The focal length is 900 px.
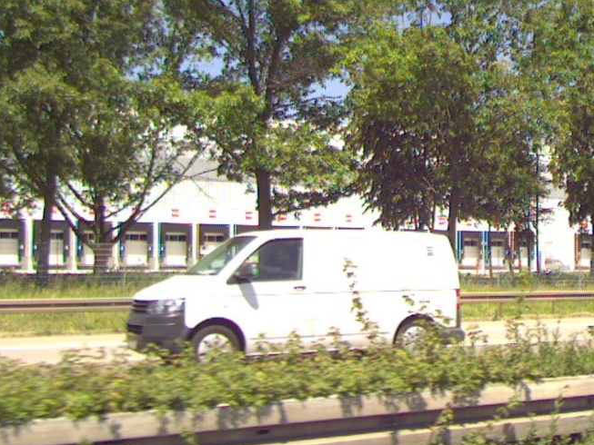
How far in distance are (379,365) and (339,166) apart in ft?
106

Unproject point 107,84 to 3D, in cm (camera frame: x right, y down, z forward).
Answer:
(-831, -601, 4204)

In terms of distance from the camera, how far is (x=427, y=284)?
1309 centimetres

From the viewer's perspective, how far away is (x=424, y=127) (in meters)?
47.7

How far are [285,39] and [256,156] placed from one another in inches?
370

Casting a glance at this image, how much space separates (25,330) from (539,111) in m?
26.5

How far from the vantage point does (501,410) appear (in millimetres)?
4467

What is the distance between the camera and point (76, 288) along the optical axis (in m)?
26.9

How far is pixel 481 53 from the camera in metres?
45.4

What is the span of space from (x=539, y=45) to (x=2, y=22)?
83.8ft

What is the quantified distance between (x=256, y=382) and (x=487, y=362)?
1.23m

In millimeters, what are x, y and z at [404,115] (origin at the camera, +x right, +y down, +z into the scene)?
(6441, -6070, 52770)

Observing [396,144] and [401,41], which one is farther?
[396,144]

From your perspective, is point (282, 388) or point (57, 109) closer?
point (282, 388)

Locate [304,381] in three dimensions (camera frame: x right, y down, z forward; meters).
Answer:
(0.04, 0.70, 4.10)

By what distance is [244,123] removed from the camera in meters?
35.0

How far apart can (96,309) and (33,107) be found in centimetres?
1214

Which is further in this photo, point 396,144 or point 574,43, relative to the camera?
point 396,144

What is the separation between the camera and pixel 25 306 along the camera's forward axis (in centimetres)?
2487

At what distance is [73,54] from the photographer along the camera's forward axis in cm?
3425

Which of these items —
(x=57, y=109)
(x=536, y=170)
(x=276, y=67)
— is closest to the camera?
(x=57, y=109)

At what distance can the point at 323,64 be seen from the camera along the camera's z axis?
40.8 metres

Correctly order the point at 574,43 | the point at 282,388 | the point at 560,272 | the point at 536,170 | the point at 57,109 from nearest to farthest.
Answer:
the point at 282,388, the point at 560,272, the point at 57,109, the point at 574,43, the point at 536,170
